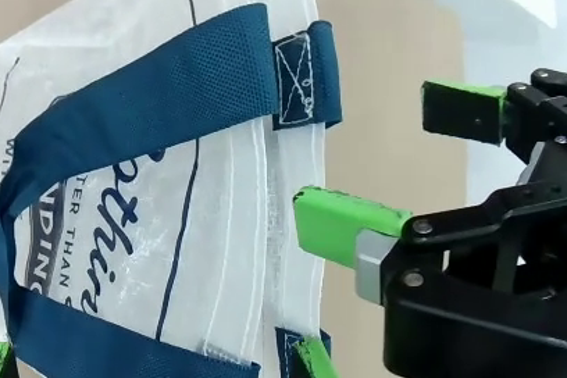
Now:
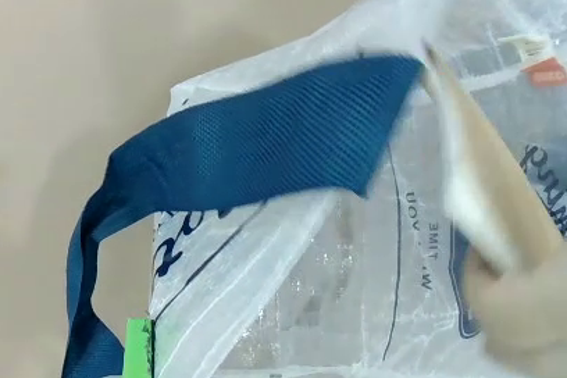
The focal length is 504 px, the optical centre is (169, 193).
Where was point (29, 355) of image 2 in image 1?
out of view
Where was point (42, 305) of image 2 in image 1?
out of view
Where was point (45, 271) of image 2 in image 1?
out of view
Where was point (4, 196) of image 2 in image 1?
out of view
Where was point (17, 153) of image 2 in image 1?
out of view
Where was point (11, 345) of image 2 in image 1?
out of view
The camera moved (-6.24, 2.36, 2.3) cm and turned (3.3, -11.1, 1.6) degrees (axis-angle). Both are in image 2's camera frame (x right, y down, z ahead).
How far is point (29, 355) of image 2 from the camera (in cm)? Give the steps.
Match in image 1: out of view, so can't triangulate
Estimated depth ≈ 37.0 cm
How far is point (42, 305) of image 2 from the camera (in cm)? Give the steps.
Match in image 1: out of view, so can't triangulate
Estimated depth ≈ 37.2 cm
